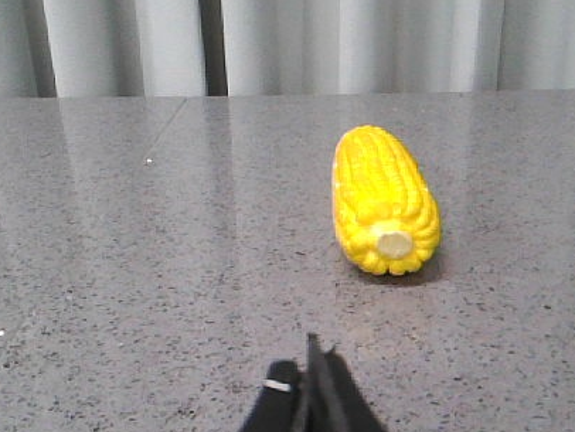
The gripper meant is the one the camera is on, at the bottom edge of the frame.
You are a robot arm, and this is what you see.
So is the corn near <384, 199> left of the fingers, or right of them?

Right.

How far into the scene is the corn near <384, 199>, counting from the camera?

Around 32.9 cm.

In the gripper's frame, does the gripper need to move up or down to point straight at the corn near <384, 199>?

Down.

